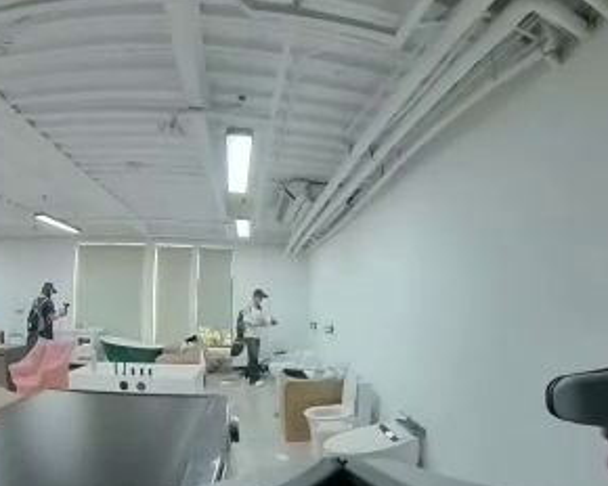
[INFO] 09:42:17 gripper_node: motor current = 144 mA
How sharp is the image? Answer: Soft and slightly blurry.
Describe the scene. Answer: This is a large indoor room with pale walls, exposed ceiling pipes and fluorescent lights. Toilets, a cardboard box and assorted furnishings stand around the floor. Two people wearing caps are standing toward the back.
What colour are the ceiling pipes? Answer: The ceiling pipes are white.
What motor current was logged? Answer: The logged motor current was 144 mA.
ok so the point at <269, 237> and the point @ <66, 451>, which one is further away from the camera in this shot
Return JSON. Answer: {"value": "point at <269, 237>"}
What is the distance between the camera and the point at <170, 156> (cm)? Return JSON. Answer: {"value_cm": 337}
